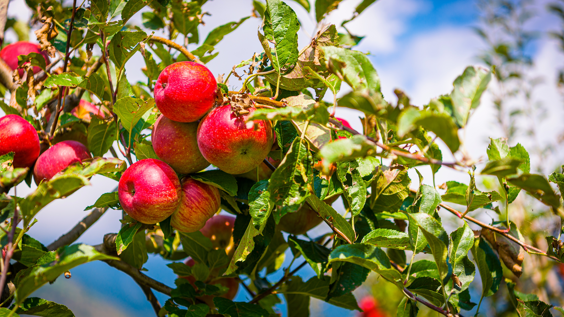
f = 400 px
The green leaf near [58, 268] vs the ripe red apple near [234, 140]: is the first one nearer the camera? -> Yes.
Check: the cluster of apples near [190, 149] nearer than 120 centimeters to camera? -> Yes.
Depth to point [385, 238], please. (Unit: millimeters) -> Looks like 398 millimeters.
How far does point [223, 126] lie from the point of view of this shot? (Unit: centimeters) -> I'd estimate 40 centimeters.
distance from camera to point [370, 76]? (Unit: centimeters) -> 34 centimeters.
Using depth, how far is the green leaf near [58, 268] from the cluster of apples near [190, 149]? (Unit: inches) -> I'd say 8 inches.
